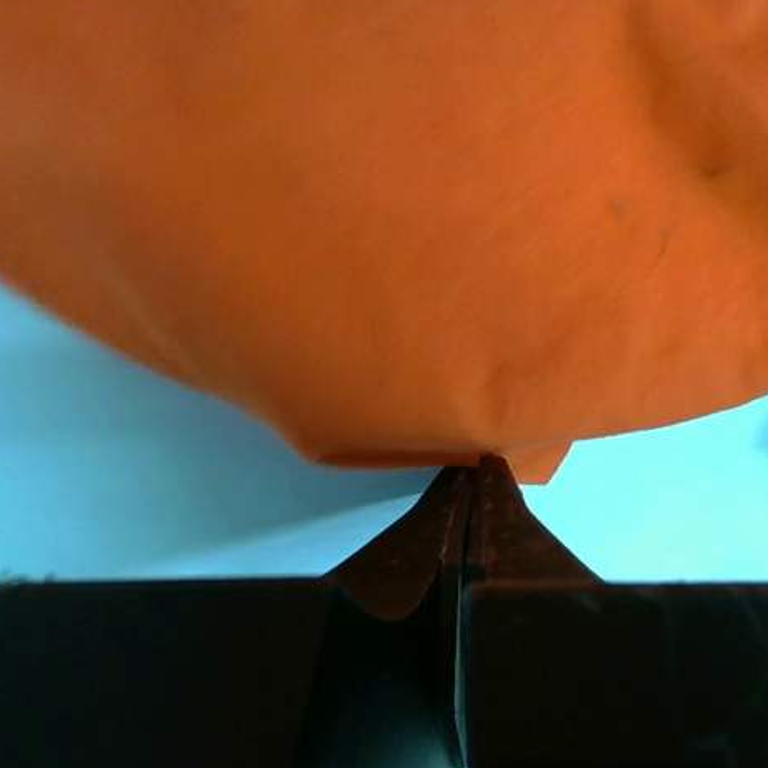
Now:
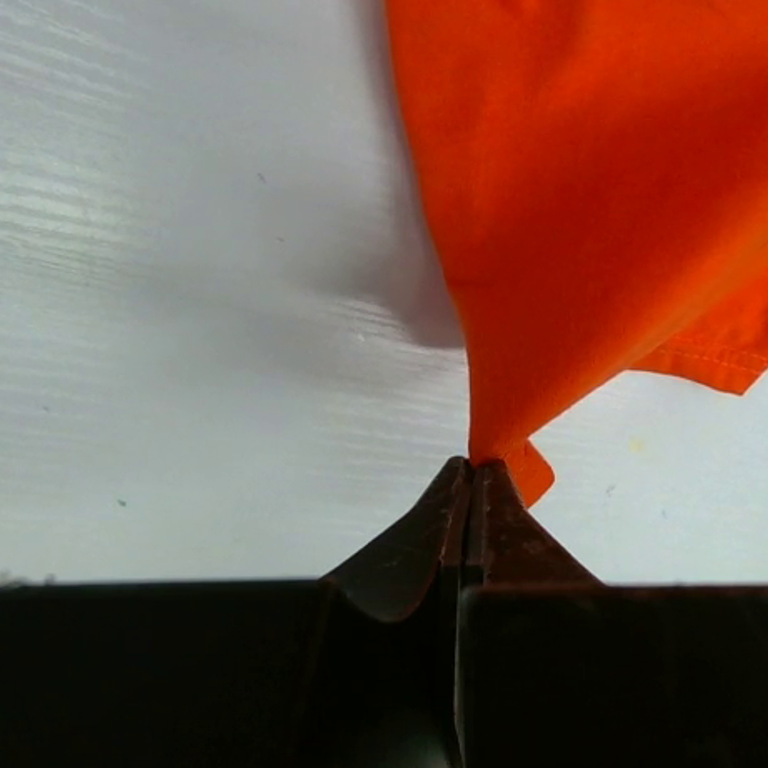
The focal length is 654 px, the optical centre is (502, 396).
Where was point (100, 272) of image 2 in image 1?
out of view
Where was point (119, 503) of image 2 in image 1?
out of view
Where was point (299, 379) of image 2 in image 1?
out of view
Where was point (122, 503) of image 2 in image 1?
out of view
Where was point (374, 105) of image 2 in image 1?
out of view
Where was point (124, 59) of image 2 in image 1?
out of view
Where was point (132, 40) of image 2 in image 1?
out of view
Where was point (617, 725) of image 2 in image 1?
on the gripper
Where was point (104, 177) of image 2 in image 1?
out of view
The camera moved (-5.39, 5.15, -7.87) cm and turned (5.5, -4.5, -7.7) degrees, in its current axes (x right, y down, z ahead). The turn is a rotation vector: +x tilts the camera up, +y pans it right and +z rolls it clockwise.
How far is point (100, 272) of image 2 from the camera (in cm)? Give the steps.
Same point in image 1: out of view, so can't triangulate
Estimated depth ≈ 15.3 cm
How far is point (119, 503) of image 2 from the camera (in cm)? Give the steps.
Same point in image 1: out of view, so can't triangulate
Estimated depth ≈ 18.5 cm
